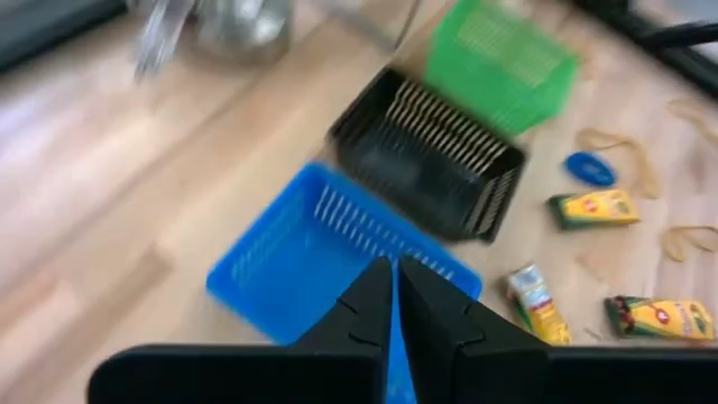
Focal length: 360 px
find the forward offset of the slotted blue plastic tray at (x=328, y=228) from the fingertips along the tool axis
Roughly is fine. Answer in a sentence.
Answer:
The axial distance from the jaws to the slotted blue plastic tray at (x=328, y=228) is 7 inches.
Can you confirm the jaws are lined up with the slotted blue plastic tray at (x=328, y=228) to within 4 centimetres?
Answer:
No
